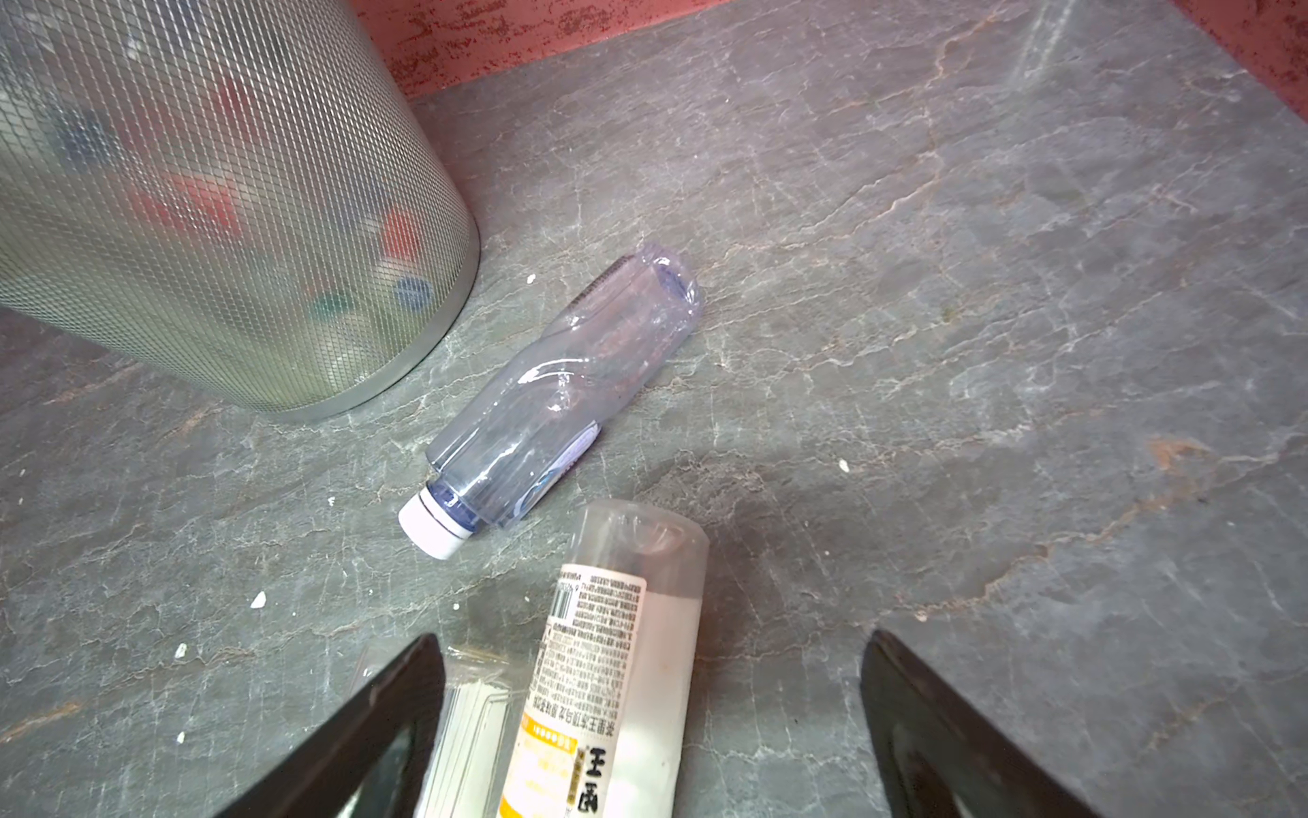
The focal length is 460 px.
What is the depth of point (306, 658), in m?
0.239
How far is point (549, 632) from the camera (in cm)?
17.1
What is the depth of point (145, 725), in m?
0.242
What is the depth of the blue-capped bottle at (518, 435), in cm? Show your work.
Real size ≈ 18.2 cm
Endpoints: (416, 543), (683, 263)
Apparent size = √((683 - 416)² + (543 - 263)²) = 387 px
Depth = focal length · real size / apparent size = 460 · 18.2 / 387 = 21.6 cm
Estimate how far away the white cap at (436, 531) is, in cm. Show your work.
Real size ≈ 3.1 cm
Endpoints: (407, 502), (456, 550)
Apparent size = √((456 - 407)² + (550 - 502)²) = 69 px
Depth = focal length · real size / apparent size = 460 · 3.1 / 69 = 20.7 cm
